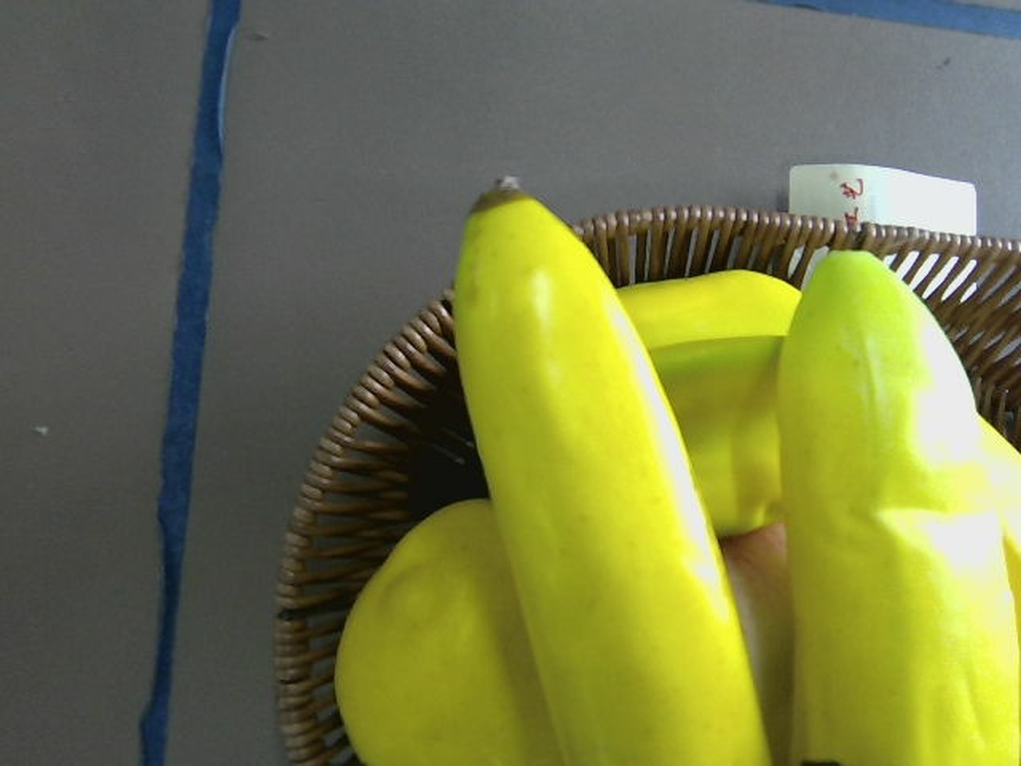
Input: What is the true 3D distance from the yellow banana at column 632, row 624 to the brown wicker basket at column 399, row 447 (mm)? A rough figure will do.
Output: 100 mm
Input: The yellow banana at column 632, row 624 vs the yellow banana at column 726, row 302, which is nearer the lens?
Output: the yellow banana at column 632, row 624
